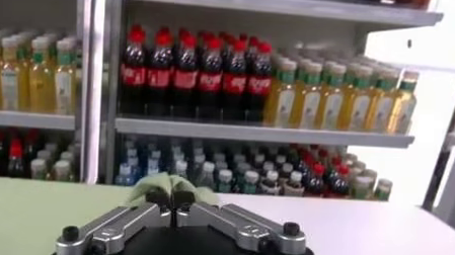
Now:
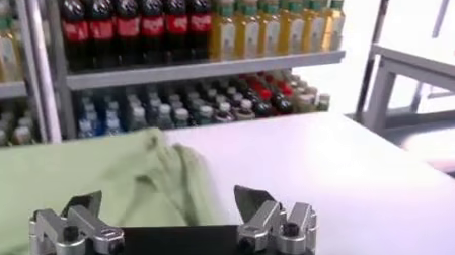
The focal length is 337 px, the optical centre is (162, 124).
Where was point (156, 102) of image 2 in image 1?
[200, 158]
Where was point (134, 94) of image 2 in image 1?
[179, 146]
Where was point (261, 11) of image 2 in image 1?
[324, 82]
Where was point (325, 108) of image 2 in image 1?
[385, 196]
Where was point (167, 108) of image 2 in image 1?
[211, 167]
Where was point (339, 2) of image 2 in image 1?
[411, 84]
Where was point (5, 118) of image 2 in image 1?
[49, 149]
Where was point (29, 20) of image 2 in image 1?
[90, 59]
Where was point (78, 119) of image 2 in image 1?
[119, 162]
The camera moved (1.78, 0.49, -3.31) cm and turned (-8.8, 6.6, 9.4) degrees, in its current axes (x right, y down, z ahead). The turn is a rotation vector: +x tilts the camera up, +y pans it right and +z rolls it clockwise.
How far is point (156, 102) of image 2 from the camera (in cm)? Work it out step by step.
Same point in image 1: (200, 158)
Lens distortion: small
Corrected for the turn = (200, 158) rotated by (8.8, -6.6, -9.4) degrees = (162, 103)
Disparity in x = 162 - 156 = 6 px, too small to triangulate
Estimated depth ≈ 108.1 cm
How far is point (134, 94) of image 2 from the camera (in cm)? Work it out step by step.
Same point in image 1: (179, 146)
Lens distortion: small
Corrected for the turn = (179, 146) rotated by (8.8, -6.6, -9.4) degrees = (139, 94)
Disparity in x = 139 - 134 = 5 px, too small to triangulate
Estimated depth ≈ 116.5 cm
